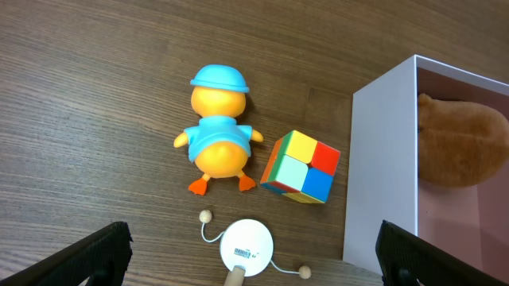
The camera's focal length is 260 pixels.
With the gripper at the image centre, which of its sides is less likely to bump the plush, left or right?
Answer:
left
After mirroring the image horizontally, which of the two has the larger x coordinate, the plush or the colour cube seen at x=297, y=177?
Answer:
the colour cube
